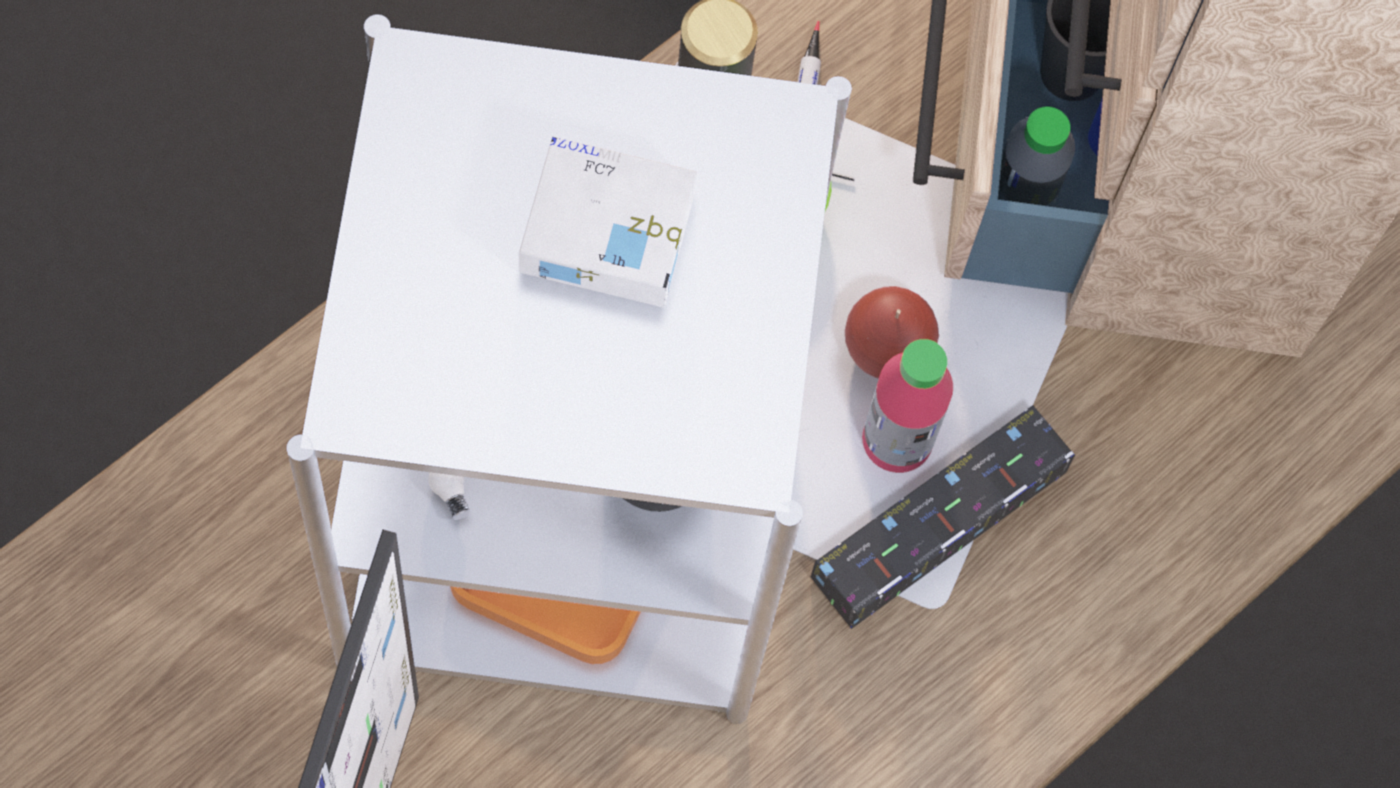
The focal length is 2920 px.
<question>camera to the spot at (999, 133) distance pls
(Unit: meters)</question>
<answer>2.00</answer>
<question>The spot at (1092, 527) and the bulb located at (450, 493): which of them is farther from the lens?</question>
<answer>spot at (1092, 527)</answer>
<question>How far is the bottle located at (1036, 158) from where the picture was taken? (Unit: meters)</question>
<answer>2.04</answer>
<question>what is distance of the box located at (941, 516) to the camera
(Unit: meters)</question>
<answer>2.00</answer>
<question>Which is nearer to us in this shot, the spot at (527, 117) or the spot at (906, 508)?</question>
<answer>spot at (527, 117)</answer>
<question>Report the depth value at the spot at (489, 135). (Unit: meters)</question>
<answer>1.65</answer>
